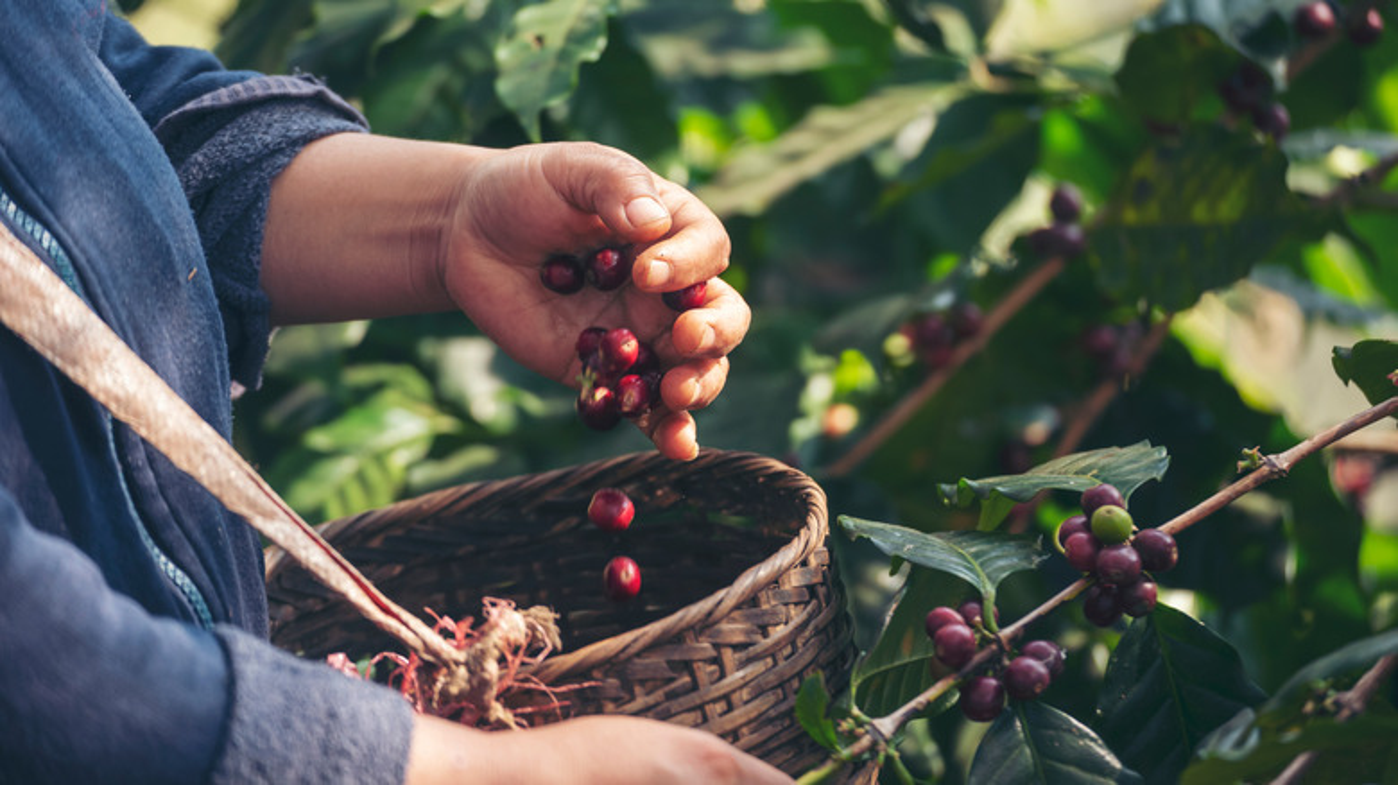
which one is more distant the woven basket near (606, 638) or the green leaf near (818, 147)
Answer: That's the green leaf.
